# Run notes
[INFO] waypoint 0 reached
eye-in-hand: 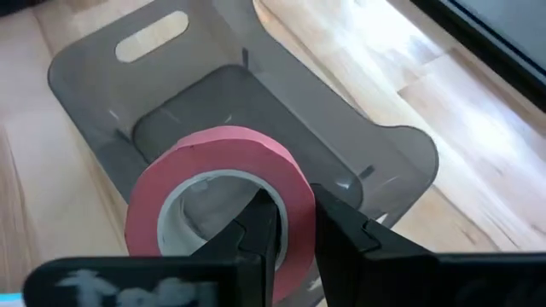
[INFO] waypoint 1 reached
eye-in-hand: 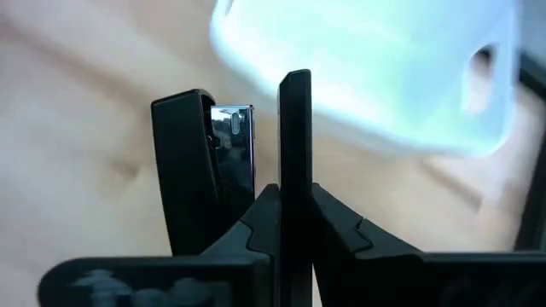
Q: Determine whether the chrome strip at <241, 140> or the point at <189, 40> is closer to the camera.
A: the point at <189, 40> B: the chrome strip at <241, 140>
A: B
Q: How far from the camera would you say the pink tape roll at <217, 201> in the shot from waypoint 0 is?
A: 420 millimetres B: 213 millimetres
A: B
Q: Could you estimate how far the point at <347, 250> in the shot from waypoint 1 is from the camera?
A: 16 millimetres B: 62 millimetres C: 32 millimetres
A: B
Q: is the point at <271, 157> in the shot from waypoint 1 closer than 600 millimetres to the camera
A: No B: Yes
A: B
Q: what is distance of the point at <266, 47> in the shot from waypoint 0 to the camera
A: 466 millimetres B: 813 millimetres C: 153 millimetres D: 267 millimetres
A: D
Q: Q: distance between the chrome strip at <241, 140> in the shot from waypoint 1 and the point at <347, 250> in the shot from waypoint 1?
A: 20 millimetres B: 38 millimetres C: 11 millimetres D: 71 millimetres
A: D
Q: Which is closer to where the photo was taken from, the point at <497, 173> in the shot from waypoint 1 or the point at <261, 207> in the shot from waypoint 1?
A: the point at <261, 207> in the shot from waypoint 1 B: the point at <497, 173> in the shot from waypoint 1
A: A
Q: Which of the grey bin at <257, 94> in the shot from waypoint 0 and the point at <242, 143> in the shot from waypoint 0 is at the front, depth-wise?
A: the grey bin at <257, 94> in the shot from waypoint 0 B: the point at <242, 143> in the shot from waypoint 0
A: B
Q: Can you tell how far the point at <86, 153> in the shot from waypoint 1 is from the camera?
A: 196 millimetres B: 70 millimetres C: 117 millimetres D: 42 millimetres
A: A
